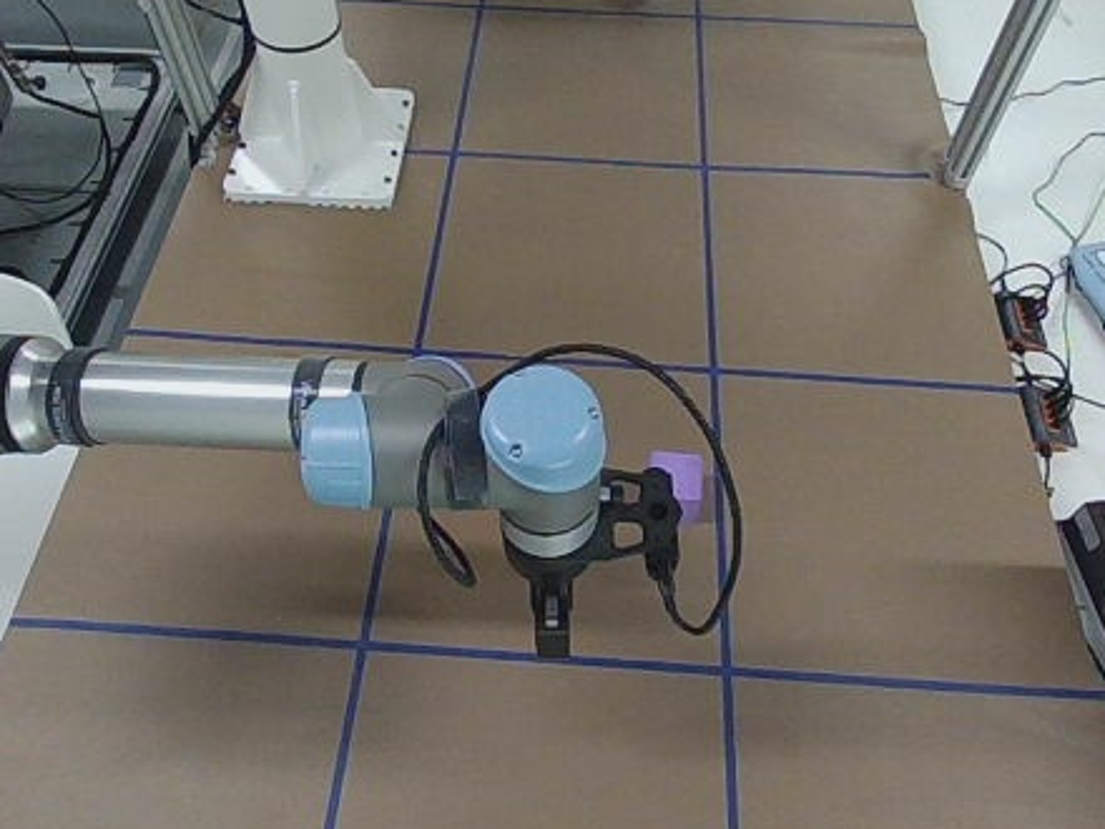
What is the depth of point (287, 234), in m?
1.37
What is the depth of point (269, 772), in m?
0.94
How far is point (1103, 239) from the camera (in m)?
1.49
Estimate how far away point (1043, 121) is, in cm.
168.9
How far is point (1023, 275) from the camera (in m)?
1.46
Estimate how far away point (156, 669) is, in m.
1.00
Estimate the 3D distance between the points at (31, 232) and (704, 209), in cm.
180.8
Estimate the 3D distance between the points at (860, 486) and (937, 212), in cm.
51.0
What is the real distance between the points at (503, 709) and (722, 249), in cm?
72.5
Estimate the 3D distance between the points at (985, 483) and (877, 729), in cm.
35.1
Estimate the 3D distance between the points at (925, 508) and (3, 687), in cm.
105.8
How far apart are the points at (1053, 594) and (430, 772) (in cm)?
72.1
